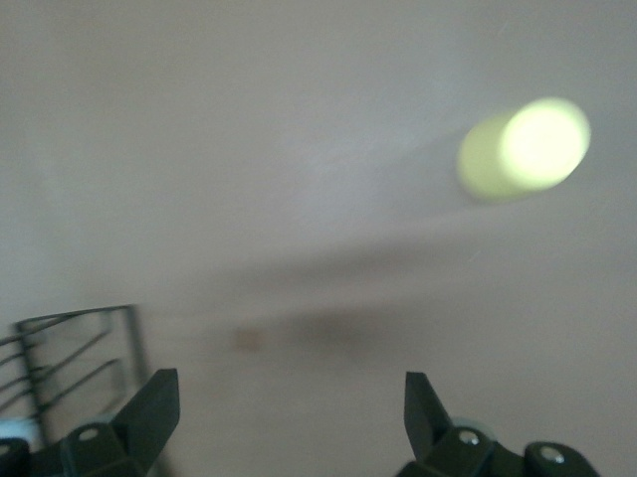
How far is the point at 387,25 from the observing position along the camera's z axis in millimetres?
344

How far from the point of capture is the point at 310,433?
38.7cm

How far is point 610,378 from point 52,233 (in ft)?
1.845

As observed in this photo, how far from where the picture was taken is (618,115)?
33.1 centimetres

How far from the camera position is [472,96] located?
1.122 ft

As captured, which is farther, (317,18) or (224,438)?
(224,438)

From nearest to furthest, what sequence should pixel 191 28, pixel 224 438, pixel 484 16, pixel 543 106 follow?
pixel 543 106
pixel 484 16
pixel 191 28
pixel 224 438

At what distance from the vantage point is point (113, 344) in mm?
400

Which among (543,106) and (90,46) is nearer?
(543,106)

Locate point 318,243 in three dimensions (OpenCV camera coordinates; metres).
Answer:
(-0.002, 0.004, 0.368)

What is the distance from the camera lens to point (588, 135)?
33.4 cm

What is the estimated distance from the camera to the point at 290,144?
36.2 cm

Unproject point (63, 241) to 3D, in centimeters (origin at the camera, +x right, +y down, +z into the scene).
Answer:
(-26.7, 0.2, 39.5)

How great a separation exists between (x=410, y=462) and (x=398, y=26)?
356 mm

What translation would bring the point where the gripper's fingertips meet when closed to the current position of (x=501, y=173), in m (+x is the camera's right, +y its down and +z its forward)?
(0.142, -0.108, 0.116)

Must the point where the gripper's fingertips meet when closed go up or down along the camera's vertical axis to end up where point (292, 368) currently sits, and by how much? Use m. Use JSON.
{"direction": "down", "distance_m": 0.068}

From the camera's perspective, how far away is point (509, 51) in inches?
13.20

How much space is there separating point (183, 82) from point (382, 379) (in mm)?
345

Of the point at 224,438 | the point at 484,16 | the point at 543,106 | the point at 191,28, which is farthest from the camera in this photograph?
the point at 224,438

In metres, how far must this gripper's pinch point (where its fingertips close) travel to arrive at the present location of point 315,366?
0.225

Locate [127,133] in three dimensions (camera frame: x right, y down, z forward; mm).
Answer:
(-191, -105, 378)

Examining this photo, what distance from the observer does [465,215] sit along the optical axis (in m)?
0.351

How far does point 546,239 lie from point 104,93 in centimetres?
44.4

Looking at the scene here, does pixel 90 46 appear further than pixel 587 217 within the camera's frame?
Yes

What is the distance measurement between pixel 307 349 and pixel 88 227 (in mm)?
255

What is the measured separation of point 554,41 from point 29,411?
0.639 meters

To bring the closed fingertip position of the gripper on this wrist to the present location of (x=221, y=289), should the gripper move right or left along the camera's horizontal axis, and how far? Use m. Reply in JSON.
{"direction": "left", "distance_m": 0.088}
